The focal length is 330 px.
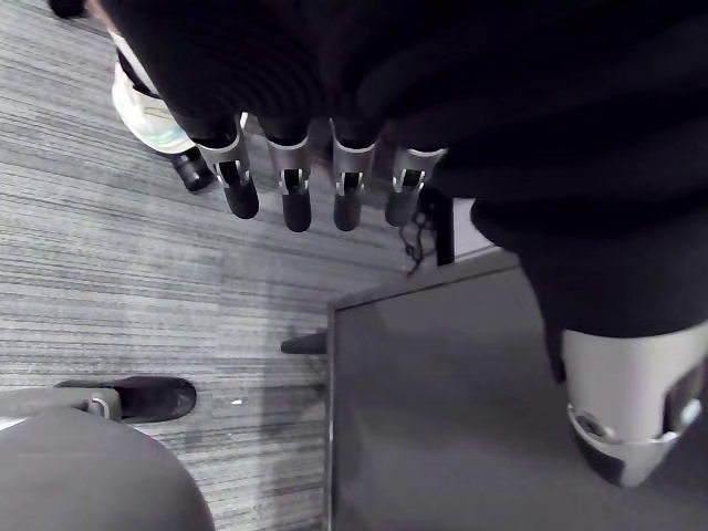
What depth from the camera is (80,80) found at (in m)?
0.534

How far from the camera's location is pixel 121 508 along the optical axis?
0.372 feet

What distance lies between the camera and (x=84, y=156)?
0.524 metres

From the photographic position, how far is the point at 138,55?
0.061 meters

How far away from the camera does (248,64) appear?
0.198ft

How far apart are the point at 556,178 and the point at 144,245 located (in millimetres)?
633

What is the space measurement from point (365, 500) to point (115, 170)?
605 mm

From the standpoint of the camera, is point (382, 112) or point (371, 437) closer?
point (382, 112)

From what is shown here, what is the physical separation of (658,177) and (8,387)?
675 millimetres

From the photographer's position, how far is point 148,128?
0.562 m

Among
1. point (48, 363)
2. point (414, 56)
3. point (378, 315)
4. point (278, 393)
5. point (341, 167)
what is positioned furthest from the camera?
point (278, 393)

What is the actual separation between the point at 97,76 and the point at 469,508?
780 millimetres

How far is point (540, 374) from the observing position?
21.1 centimetres

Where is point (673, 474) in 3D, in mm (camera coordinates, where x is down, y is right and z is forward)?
(92, 145, 152)

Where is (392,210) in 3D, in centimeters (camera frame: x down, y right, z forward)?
(-3.1, 1.4, 15.8)

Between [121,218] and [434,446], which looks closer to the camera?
[434,446]

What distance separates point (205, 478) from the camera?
21.39 inches

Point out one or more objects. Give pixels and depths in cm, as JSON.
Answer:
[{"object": "floor", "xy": [112, 311], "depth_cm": 51.4}]
